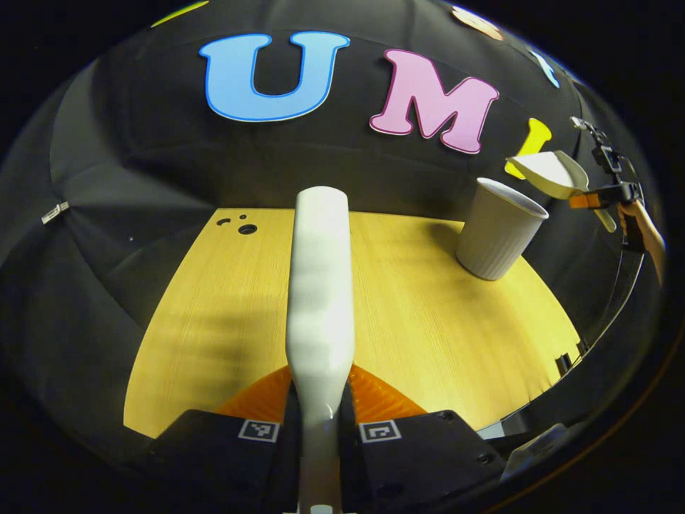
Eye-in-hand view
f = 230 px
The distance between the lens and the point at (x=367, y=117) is forty-eight centimetres.
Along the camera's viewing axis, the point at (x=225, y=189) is sixty-two centimetres out.
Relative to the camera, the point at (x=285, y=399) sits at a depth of nine centimetres.
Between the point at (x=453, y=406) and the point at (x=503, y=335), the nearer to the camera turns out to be the point at (x=453, y=406).
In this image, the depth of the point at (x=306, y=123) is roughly forty-eight centimetres.
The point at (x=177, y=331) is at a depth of thirty-two centimetres.
